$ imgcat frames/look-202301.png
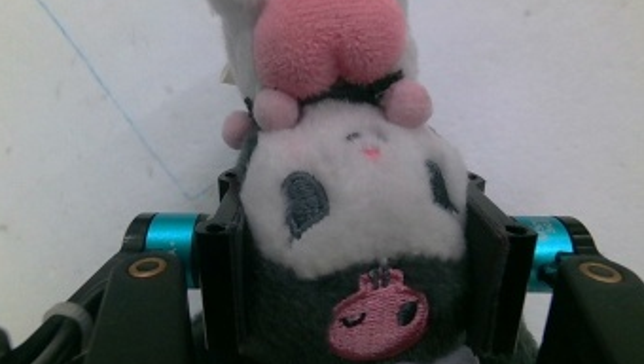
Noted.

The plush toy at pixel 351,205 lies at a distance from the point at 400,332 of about 2 centimeters.
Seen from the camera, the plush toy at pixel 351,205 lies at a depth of 6 centimeters.
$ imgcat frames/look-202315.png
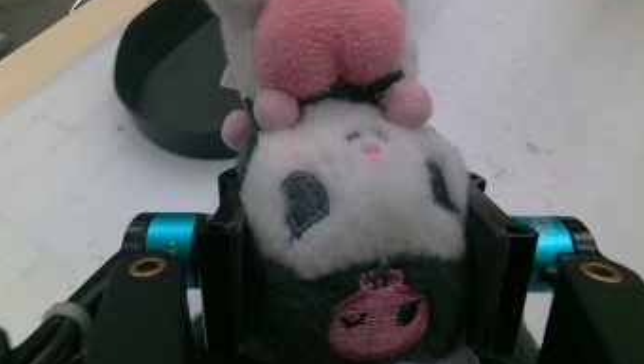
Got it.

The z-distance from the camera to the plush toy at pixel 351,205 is 6 centimeters.
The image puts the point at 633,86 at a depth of 30 centimeters.
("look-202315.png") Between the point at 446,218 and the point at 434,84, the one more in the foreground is the point at 446,218.
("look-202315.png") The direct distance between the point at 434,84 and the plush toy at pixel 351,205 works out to 27 centimeters.
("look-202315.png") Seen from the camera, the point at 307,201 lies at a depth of 6 centimeters.
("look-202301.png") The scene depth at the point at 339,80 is 7 centimeters.
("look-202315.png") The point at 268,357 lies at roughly 7 centimeters from the camera.
